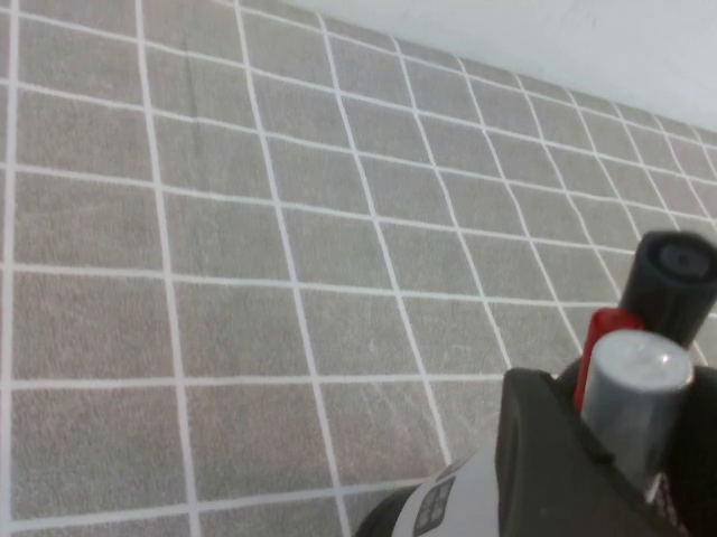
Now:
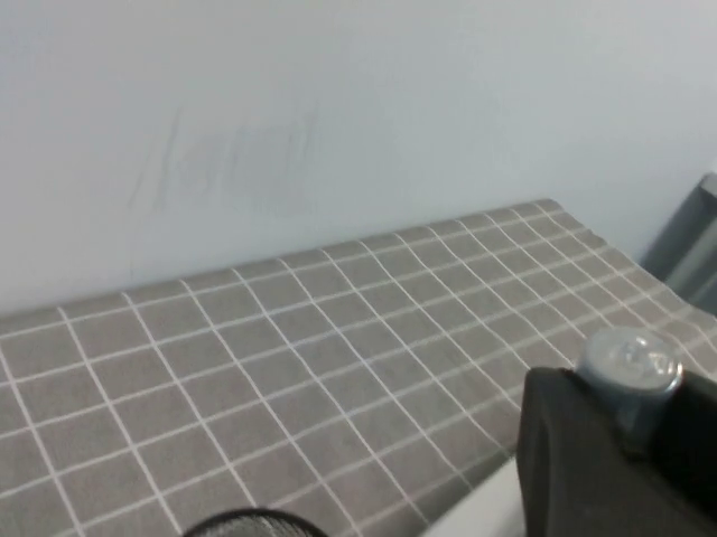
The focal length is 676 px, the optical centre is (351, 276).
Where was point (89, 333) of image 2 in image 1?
[343, 58]
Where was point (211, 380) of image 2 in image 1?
[471, 182]
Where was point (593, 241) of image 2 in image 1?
out of view
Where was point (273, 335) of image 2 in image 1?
[549, 167]
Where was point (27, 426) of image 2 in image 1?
[253, 124]
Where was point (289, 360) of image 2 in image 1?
[563, 205]
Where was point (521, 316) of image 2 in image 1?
out of view
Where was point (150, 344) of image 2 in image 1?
[409, 105]
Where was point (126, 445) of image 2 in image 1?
[364, 205]
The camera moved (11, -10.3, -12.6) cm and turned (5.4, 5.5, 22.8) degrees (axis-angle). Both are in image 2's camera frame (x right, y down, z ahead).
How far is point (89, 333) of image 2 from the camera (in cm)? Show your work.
In image 1: (343, 58)
Lens distortion: small
Corrected for the turn = (343, 58) rotated by (-5.4, -5.5, -22.8) degrees = (210, 155)
Disparity in y = 155 - 333 = -178 px
Pixels from centre = 155 - 276 = -121 px
Depth = (focal length · move down - pixels from centre · move ahead) / disparity = (676 · (-10.3) - (-121) · (-12.6)) / (-178) = (-6962.8 - 1524.6) / (-178) = -8487.4 / (-178) = 47.7 cm
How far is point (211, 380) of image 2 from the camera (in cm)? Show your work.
In image 1: (471, 182)
Lens distortion: small
Corrected for the turn = (471, 182) rotated by (-5.4, -5.5, -22.8) degrees = (373, 220)
Disparity in x = 373 - 211 = 162 px
Pixels from centre = 373 - 351 = 22 px
Depth = (focal length · move right - pixels from centre · move ahead) / disparity = (676 · 11 - 22 · (-12.6)) / 162 = (7436 - (-277.2)) / 162 = 7713.2 / 162 = 47.6 cm
